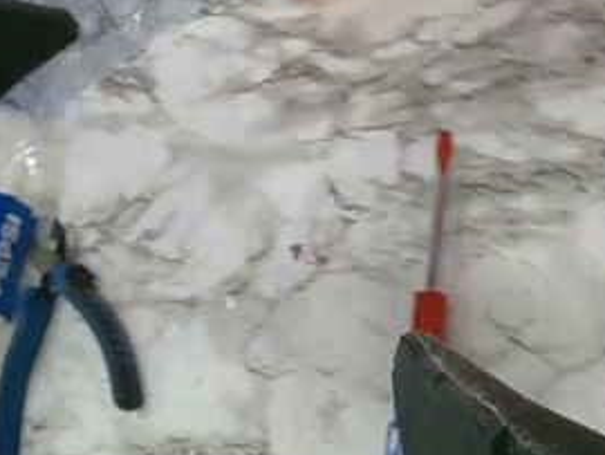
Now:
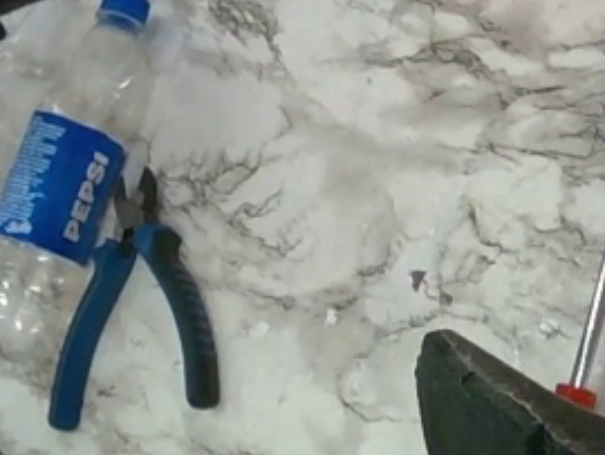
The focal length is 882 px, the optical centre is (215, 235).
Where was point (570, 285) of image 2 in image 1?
[416, 222]
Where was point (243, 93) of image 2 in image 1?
[133, 141]
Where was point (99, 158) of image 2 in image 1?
[12, 218]
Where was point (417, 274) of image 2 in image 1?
[296, 247]
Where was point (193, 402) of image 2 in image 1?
[121, 406]
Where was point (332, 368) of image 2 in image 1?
[236, 344]
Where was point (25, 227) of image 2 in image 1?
out of view
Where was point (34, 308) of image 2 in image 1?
out of view
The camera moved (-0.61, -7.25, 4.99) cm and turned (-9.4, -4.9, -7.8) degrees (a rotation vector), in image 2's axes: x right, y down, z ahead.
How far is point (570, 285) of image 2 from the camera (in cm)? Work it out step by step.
Same point in image 1: (416, 222)
Lens distortion: small
Corrected for the turn = (416, 222) rotated by (9.4, 4.9, 7.8) degrees = (510, 108)
Parallax in y = 108 - 285 = -177 px
Pixels from centre = 108 - 235 = -127 px
Depth = (focal length * move down - pixels from centre * move ahead) / parallax = (882 * (-7.25) - (-127) * 4.99) / (-177) = (-6394.5 - (-633.73)) / (-177) = -5760.77 / (-177) = 32.5 cm
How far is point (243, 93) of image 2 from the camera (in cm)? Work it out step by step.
Same point in image 1: (133, 141)
Lens distortion: small
Corrected for the turn = (133, 141) rotated by (9.4, 4.9, 7.8) degrees = (231, -14)
Parallax in y = -14 - 93 = -107 px
Pixels from centre = -14 - 235 = -249 px
Depth = (focal length * move down - pixels from centre * move ahead) / parallax = (882 * (-7.25) - (-249) * 4.99) / (-107) = (-6394.5 - (-1242.51)) / (-107) = -5151.99 / (-107) = 48.1 cm
